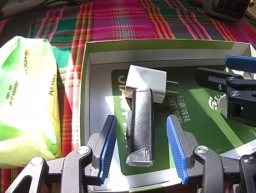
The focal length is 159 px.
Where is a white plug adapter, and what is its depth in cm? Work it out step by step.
Pixel: (144, 85)
Opposite edges: (126, 80), (166, 87)
Size in the image = √((166 - 126)² + (87 - 80)²) = 41 px
True size ≈ 4.0 cm
Depth = focal length × true size / size in the image = 159 × 4.0 / 41 = 15.5 cm
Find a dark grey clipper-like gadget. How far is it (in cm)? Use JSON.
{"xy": [140, 124], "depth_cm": 12.2}
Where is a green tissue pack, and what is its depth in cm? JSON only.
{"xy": [20, 93], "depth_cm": 11.1}
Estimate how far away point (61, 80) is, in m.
0.173
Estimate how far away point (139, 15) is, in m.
0.281
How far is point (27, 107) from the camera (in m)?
0.101
